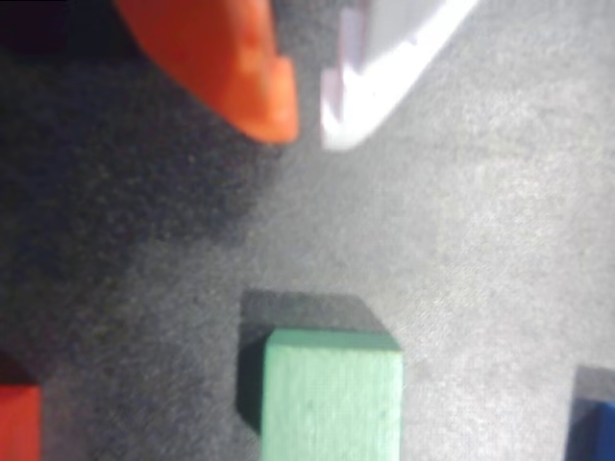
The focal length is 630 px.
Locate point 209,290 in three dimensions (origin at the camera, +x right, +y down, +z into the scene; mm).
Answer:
(-30, 15, 156)

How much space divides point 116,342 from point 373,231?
0.228 ft

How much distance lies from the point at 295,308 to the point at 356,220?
27 mm

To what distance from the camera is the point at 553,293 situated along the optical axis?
0.164 m

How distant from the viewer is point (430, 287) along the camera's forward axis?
6.35 inches

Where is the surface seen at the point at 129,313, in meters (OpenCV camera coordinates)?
(-0.049, 0.021, 0.153)

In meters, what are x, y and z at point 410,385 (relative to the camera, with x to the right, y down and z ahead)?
(0.021, 0.040, 0.159)

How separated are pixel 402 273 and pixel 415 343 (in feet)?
0.060

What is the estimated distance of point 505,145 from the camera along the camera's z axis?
0.167 metres

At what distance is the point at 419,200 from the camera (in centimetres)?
16.3

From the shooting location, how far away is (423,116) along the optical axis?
165mm

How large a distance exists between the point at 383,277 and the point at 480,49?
6.7 cm

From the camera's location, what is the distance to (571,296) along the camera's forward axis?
0.164m

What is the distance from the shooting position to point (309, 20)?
163 mm

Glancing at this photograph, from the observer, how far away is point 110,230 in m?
0.154

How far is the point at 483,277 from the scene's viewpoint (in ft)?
0.533

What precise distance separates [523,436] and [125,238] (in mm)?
114
